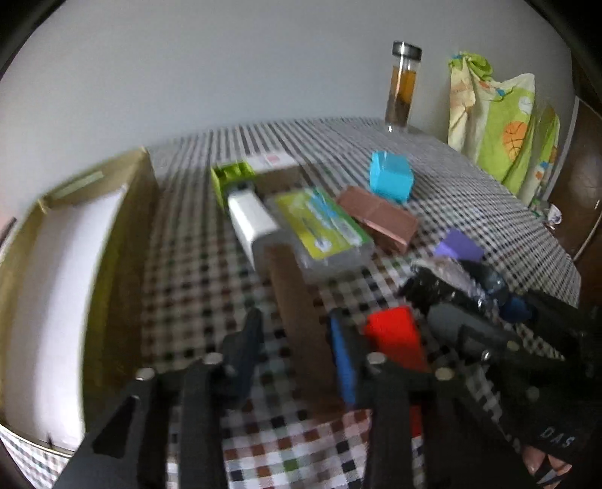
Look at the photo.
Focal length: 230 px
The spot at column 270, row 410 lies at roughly 10 cm from the camera.
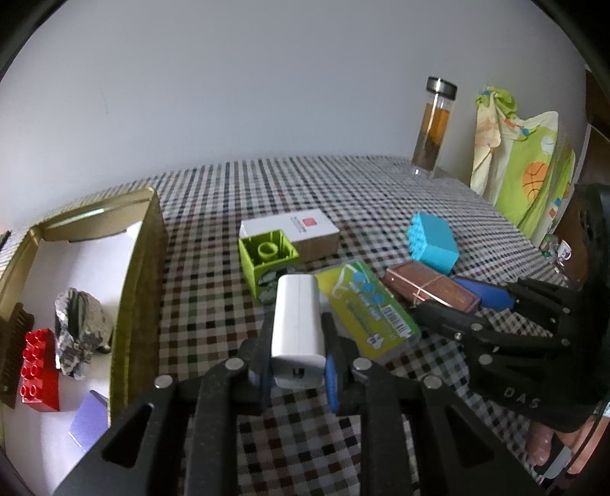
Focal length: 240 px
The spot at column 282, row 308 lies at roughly 10 cm from the camera.
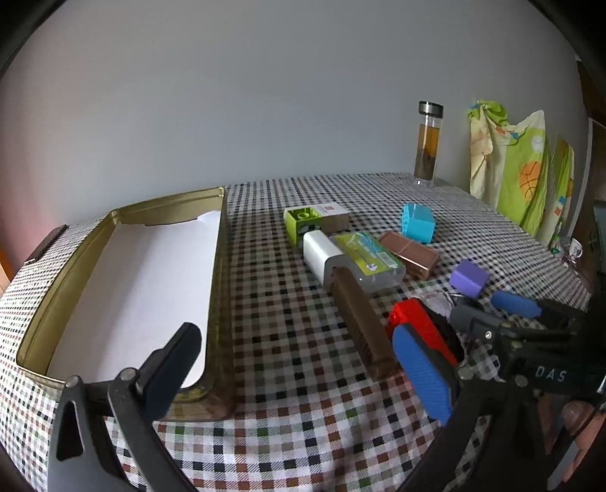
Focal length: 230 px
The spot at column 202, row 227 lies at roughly 30 cm from the camera.
